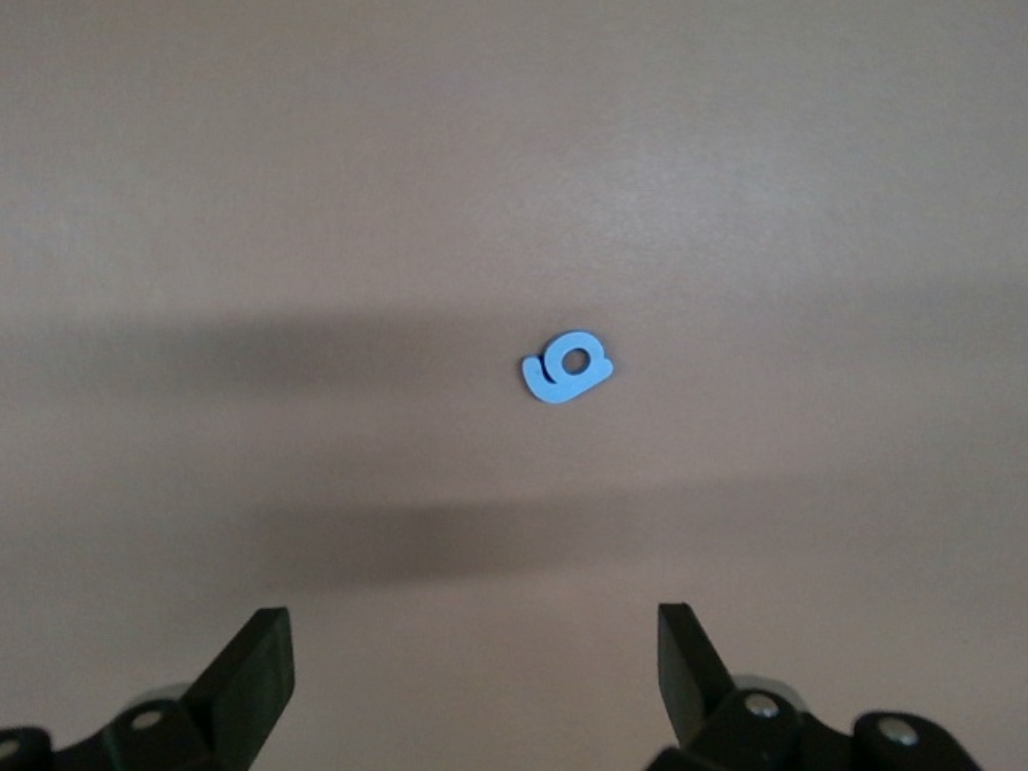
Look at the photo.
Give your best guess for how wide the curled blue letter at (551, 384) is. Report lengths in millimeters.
About 33 mm.
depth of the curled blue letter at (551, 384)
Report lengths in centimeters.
Somewhere near 24.7 cm.
